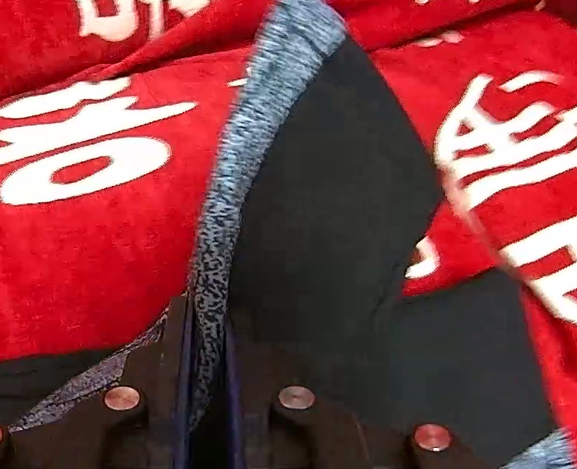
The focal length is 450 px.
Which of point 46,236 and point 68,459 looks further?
point 46,236

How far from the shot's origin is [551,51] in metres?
0.44

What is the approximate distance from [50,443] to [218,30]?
383 millimetres

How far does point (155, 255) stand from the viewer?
24.6 cm

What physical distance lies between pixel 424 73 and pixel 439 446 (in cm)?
40.0

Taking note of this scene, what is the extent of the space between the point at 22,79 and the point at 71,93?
50 millimetres

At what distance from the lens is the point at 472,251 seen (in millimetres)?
279

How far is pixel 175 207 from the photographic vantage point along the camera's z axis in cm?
27.1

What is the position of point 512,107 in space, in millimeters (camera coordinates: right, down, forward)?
(210, -109, 362)

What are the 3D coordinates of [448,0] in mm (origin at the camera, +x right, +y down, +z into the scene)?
(181, -239, 407)

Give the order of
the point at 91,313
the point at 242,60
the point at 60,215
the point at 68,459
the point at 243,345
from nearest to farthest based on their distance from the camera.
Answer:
the point at 68,459 → the point at 243,345 → the point at 91,313 → the point at 60,215 → the point at 242,60

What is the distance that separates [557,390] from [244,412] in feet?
0.76

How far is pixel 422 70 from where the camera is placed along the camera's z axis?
0.41m

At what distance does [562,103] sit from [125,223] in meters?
0.40

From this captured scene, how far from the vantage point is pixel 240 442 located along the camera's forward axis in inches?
2.81

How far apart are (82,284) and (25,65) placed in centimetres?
23.5

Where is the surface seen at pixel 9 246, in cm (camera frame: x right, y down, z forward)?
(-17.1, 1.0, 23.9)

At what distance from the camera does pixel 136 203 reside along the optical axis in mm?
271

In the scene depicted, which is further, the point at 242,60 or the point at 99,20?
the point at 242,60

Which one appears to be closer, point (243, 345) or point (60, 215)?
point (243, 345)

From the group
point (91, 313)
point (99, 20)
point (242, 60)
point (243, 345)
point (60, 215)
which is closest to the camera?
point (243, 345)

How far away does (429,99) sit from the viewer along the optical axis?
15.07 inches

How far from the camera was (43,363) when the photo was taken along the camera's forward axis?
18.5 cm
